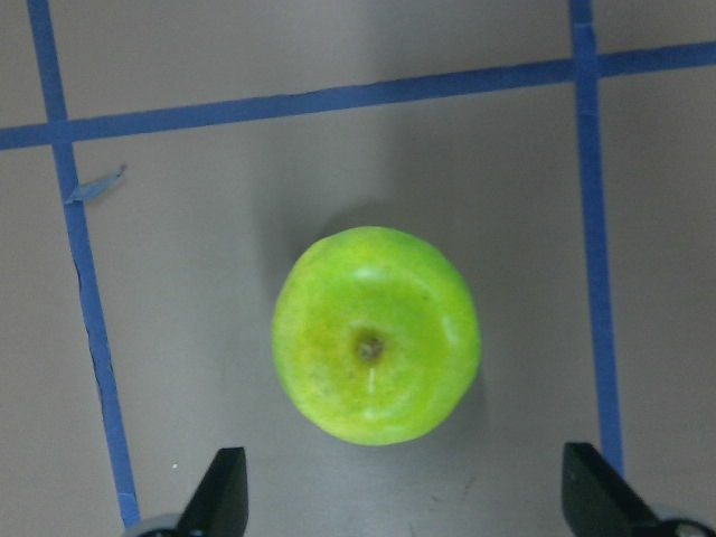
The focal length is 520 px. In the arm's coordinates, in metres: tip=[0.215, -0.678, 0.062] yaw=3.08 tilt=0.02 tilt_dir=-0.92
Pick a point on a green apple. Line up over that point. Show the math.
Green apple: at (376, 336)
Spot straight below the gripper: (398, 431)
Offset right in the picture ~ -0.007 m
Offset up in the picture ~ 0.035 m
Picture right, in the arm's axes = (cos(yaw), sin(yaw)) = (cos(3.08), sin(3.08)) = (-0.998, 0.062)
Picture up, in the arm's axes = (-sin(yaw), cos(yaw)) = (-0.062, -0.998)
Move = offset right * picture right + offset up * picture up = -0.007 * (-0.998, 0.062) + 0.035 * (-0.062, -0.998) = (0.005, -0.035) m
New position = tip + move = (0.215, -0.678) + (0.005, -0.035) = (0.220, -0.713) m
Length of the move = sqrt(0.005**2 + (-0.035)**2) = 0.035 m
Already lined up (within 0.02 m)? 0.035 >= 0.02, so no
